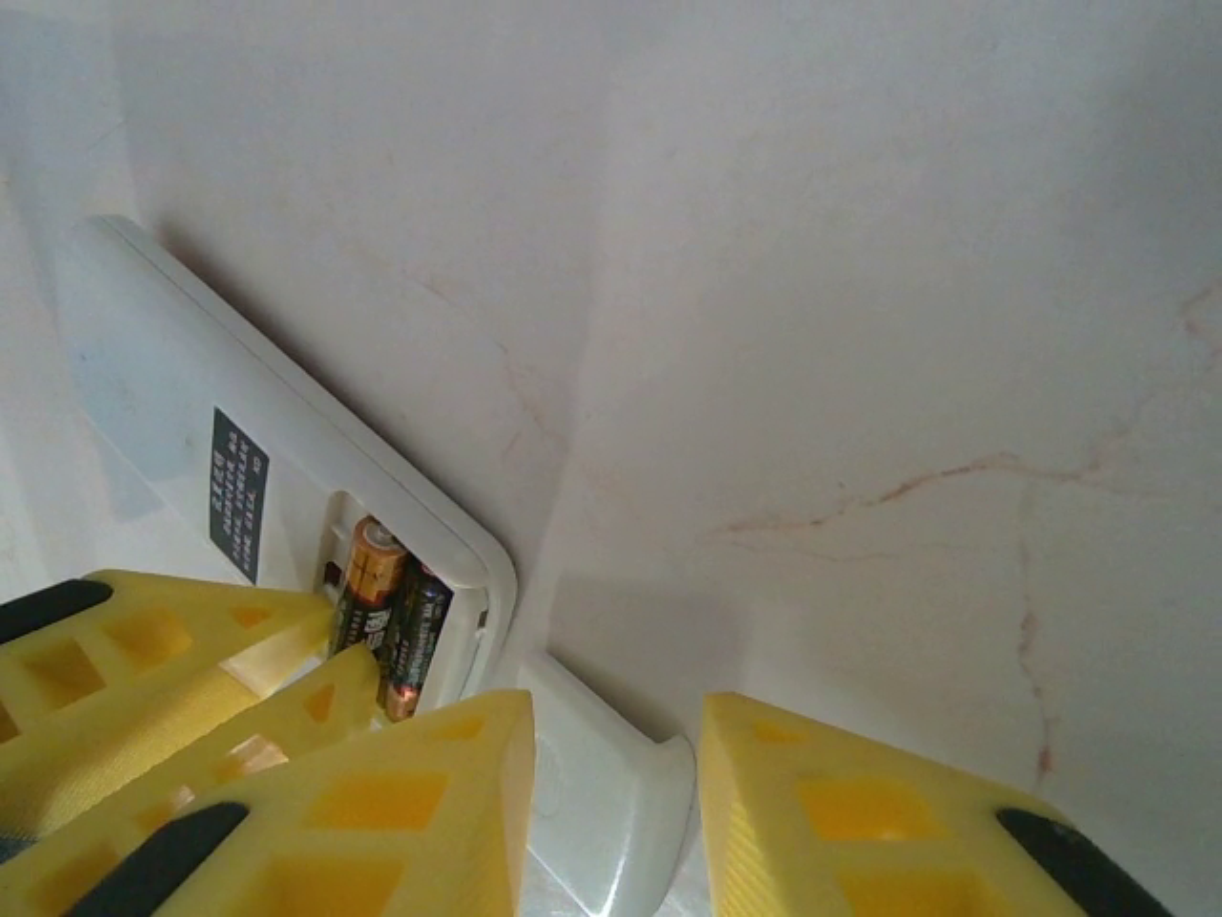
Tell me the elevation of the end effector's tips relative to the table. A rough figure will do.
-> 22 mm
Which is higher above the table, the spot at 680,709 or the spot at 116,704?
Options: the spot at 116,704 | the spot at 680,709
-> the spot at 116,704
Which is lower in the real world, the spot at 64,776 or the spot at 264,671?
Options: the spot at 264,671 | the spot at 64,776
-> the spot at 264,671
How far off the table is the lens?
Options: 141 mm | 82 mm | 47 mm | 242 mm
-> 82 mm
